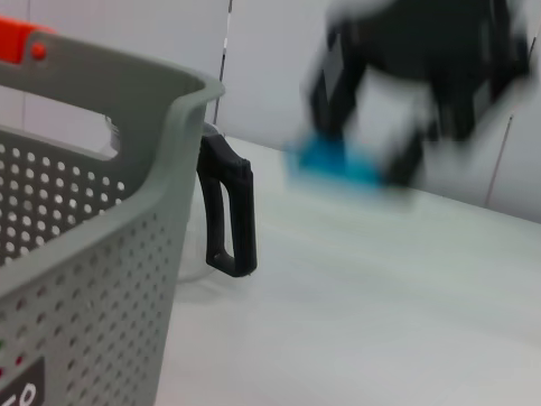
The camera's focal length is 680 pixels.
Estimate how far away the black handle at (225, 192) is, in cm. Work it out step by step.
True size ≈ 10.8 cm
Edge pixels: (223, 137), (230, 275)
Size in the image = √((230 - 223)² + (275 - 137)²) = 138 px
Depth = focal length · true size / size in the image = 680 · 10.8 / 138 = 53.2 cm
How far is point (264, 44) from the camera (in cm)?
91.3
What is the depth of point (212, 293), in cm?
54.4
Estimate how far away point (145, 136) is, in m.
0.381
